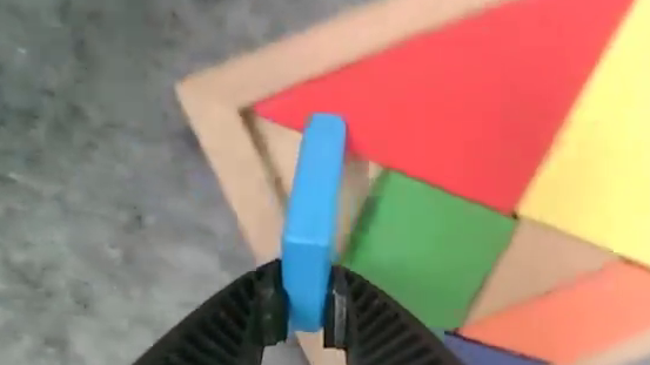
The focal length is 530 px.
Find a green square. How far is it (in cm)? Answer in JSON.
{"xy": [426, 249], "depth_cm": 13.5}
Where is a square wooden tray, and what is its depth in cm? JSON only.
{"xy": [309, 45], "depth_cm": 11.8}
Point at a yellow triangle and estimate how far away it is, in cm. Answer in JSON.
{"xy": [625, 139], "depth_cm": 13.3}
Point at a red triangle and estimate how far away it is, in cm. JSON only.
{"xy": [461, 114], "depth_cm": 12.6}
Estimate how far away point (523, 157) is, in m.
0.131
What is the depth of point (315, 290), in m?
0.116
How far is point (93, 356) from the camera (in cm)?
14.2
